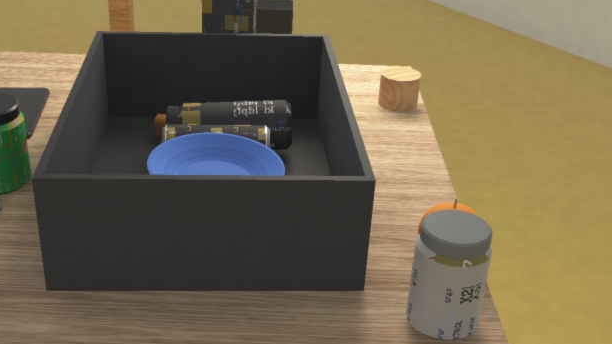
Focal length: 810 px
Need depth of the jar at (449, 274) from the camera.
0.681 metres
Camera distance of point (321, 136)?
1.073 metres
What is the depth value of point (161, 36)?
1.049 metres
Find the real distance, not the image one, between point (274, 181) and the jar at (449, 274).
0.169 metres
I need to know if point (274, 181) is closer than 0.4 metres to the camera. True or false?
false
how far away is point (83, 175) from the camera in this shot
0.704 metres
Is point (70, 126) or is point (331, 61) the farther one from the camera?
point (331, 61)
What distance separates point (38, 215) from the camera?
0.712 metres
